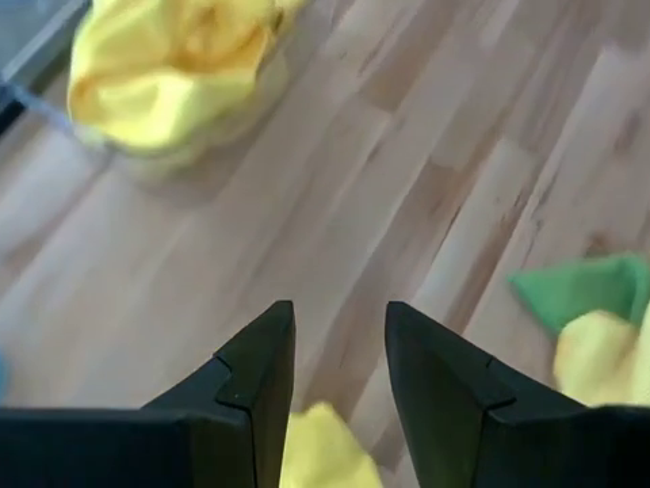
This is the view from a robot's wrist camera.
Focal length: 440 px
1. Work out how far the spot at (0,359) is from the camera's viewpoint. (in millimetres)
The spot at (0,359) sits about 305 mm away.
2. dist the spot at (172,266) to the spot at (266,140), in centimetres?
Approximately 13.2 cm.
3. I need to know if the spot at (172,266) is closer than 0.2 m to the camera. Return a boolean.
false
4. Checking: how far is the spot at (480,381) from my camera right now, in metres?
Approximately 0.067 m.
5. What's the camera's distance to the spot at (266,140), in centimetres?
37.4 cm or so.
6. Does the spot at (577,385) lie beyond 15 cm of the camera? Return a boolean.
true
